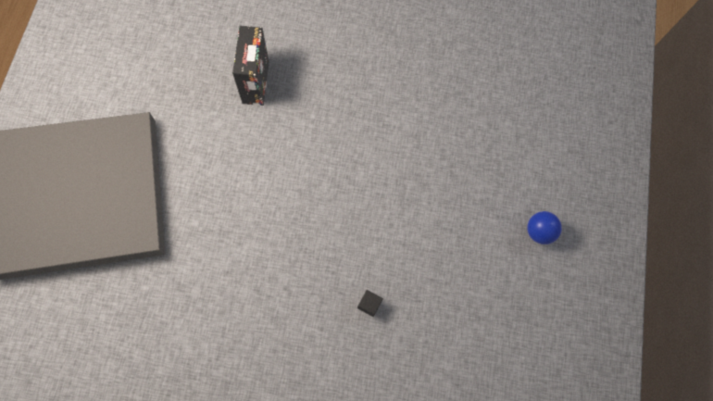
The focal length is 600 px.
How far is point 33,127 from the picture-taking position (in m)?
0.771

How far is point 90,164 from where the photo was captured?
76.0 cm

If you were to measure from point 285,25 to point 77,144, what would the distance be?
12.58 inches

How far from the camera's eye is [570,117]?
83.7 cm

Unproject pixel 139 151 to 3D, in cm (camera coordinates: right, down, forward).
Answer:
(-27.2, -6.2, 76.7)

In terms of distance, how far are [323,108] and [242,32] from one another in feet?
0.478

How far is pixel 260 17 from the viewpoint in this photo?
34.00 inches

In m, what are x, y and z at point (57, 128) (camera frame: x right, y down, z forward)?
(-0.375, -0.091, 0.772)

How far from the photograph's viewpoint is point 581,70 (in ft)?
2.818

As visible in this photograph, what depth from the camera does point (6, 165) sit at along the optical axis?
0.756m

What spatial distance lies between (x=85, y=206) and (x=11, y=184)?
0.310 ft

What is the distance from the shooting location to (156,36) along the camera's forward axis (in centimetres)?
84.8

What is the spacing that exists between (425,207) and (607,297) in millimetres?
260

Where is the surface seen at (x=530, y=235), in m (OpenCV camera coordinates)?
(0.222, 0.045, 0.764)

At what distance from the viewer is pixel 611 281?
0.770 metres

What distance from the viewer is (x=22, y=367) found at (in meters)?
0.715

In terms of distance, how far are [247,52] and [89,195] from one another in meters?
0.261

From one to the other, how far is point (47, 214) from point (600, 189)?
0.705 m
